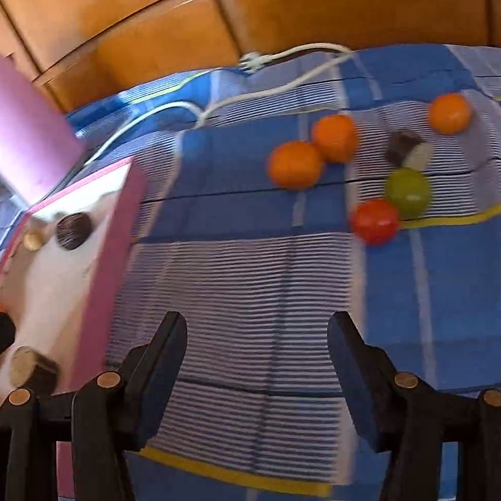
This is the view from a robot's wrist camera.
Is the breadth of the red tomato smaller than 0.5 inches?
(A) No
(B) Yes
A
